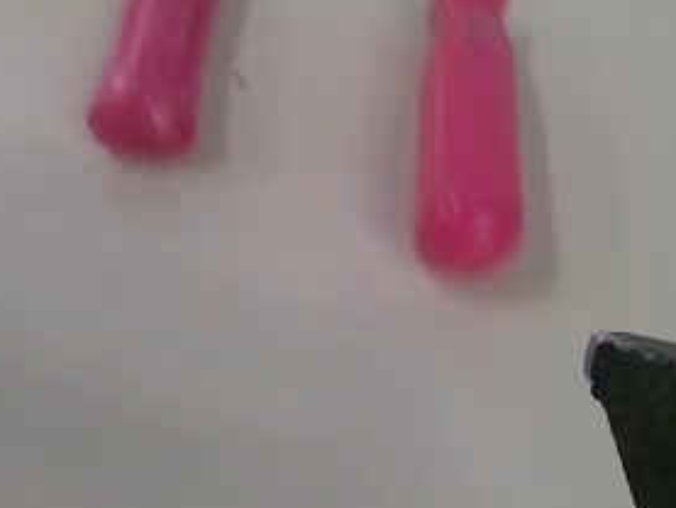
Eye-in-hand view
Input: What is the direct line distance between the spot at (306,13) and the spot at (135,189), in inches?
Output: The distance is about 2.8 in.
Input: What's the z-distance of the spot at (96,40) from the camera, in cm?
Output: Depth: 22.5 cm.
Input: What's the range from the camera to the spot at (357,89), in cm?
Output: It's roughly 22.7 cm from the lens.
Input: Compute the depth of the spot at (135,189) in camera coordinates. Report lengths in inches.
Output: Approximately 7.8 in.
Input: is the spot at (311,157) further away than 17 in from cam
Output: no
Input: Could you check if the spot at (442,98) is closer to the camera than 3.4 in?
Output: no
